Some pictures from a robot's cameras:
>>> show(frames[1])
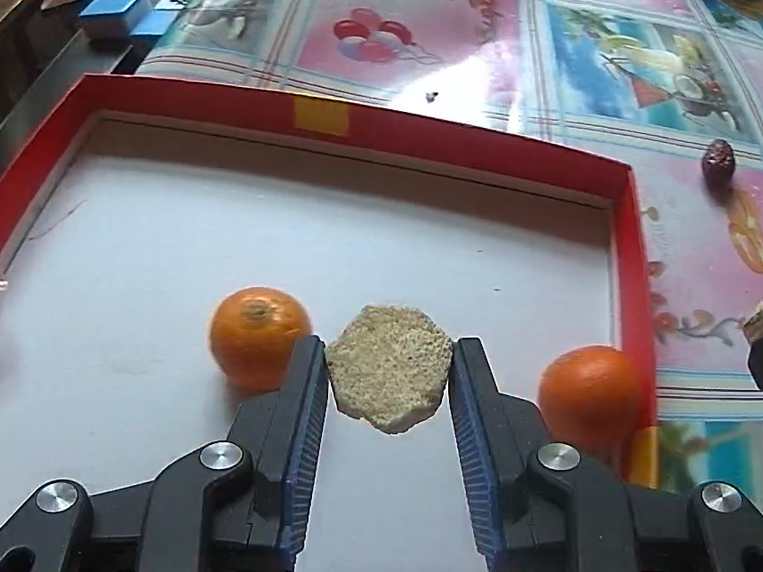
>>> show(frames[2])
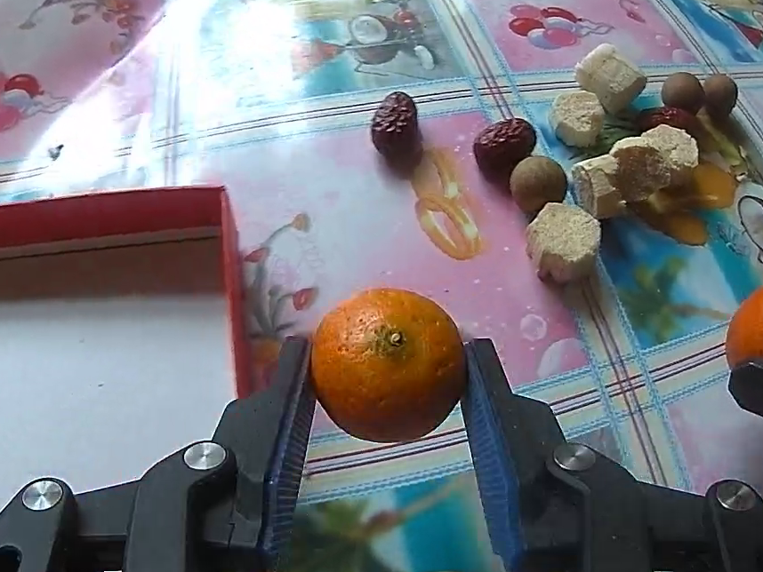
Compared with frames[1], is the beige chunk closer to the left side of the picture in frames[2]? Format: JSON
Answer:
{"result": "no"}
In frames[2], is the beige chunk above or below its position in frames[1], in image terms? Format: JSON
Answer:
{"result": "above"}
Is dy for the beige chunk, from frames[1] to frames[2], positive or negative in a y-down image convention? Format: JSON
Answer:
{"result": "negative"}
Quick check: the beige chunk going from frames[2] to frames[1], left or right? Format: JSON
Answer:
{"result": "left"}
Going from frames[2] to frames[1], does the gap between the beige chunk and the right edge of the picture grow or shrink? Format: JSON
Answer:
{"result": "grow"}
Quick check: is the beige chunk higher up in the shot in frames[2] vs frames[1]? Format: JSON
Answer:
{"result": "yes"}
